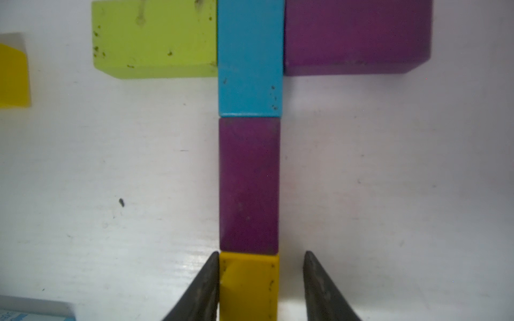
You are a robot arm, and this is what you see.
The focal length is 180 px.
Could you tell me the side and height adjustment to line the gripper up with the small yellow rectangular block located at (x=154, y=38)?
A) 48 millimeters left, then 97 millimeters up
B) 48 millimeters left, then 97 millimeters down
C) 48 millimeters right, then 97 millimeters down
D) 48 millimeters right, then 97 millimeters up
=> A
Does the light blue block located at (x=250, y=20) lie closer than 200 millimeters to the tips of the claw?
A) No
B) Yes
=> B
How should the TCP move, along its own three axes, to reach the purple block located at (x=249, y=136)?
A) 5 millimeters left, then 60 millimeters up, then 14 millimeters forward
B) 5 millimeters left, then 60 millimeters down, then 14 millimeters forward
=> A
